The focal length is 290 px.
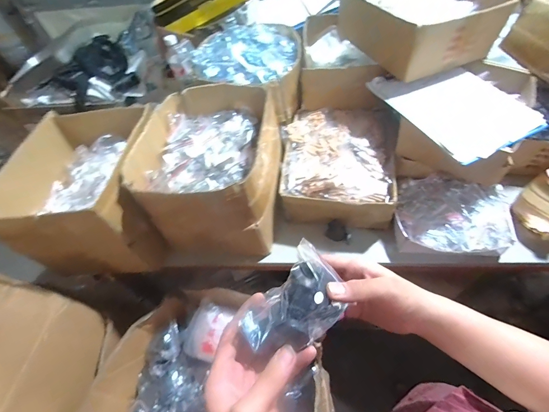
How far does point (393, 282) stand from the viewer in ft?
1.000

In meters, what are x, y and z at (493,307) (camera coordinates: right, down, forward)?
(0.907, 0.416, 1.139)

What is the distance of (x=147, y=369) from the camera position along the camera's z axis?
0.698m

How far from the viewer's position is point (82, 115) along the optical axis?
2.477 ft

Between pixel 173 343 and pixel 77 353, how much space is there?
187 millimetres

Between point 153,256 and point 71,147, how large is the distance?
359mm

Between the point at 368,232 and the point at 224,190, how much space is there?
14.67 inches

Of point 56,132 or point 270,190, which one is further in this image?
point 56,132

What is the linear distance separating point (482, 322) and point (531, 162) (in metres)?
0.563

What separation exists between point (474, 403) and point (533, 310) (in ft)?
3.686

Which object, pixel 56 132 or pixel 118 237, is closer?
pixel 118 237

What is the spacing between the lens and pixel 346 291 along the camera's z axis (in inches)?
11.58

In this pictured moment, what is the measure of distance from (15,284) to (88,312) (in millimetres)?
169

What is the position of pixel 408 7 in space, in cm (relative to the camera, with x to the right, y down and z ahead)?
(32.3, -47.8, 63.8)

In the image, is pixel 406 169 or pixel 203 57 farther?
pixel 203 57

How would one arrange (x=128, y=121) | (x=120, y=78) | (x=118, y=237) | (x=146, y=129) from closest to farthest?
(x=118, y=237) < (x=146, y=129) < (x=128, y=121) < (x=120, y=78)

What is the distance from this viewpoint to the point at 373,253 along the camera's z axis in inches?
25.35

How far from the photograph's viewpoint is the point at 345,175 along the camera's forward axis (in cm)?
61.7

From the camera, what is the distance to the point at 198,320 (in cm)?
71.4

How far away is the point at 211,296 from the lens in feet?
2.318

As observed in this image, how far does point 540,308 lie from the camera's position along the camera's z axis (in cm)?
103.7

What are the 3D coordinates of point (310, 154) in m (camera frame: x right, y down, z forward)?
(0.088, -0.122, 0.664)

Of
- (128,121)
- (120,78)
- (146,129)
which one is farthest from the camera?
(120,78)
